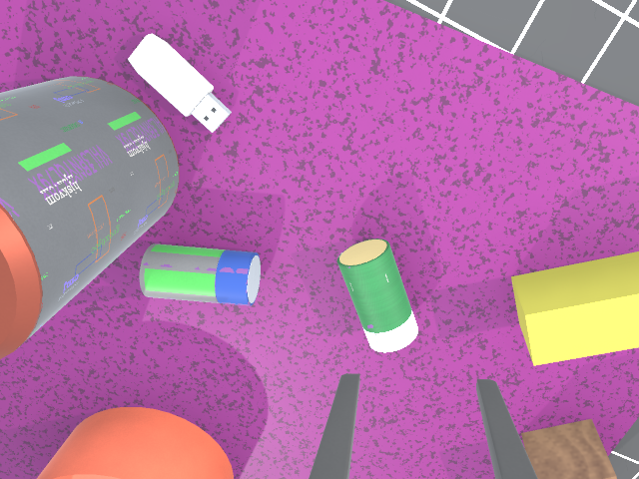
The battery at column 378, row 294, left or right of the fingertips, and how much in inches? 0.6 left
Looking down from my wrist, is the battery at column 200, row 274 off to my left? Yes
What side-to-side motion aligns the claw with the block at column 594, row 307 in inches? 3.1 right
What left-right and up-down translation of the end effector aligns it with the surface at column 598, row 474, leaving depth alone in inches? 3.8 right / 4.3 down
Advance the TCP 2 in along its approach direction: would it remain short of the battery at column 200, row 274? Yes
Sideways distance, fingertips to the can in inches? 4.3 left
